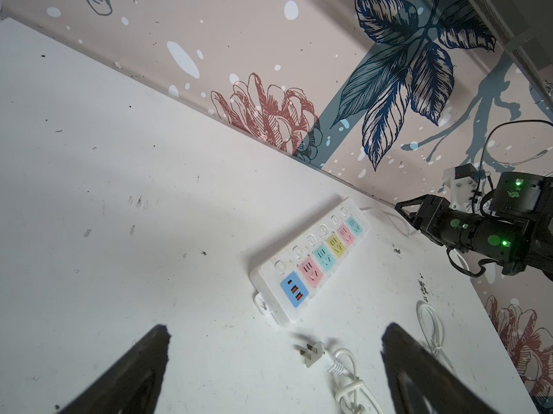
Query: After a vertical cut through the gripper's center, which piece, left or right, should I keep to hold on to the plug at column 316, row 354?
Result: right
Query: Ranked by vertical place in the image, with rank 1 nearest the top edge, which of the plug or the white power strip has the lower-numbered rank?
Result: the white power strip
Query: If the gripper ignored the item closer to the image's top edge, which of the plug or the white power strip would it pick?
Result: the plug
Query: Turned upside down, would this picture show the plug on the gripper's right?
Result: no
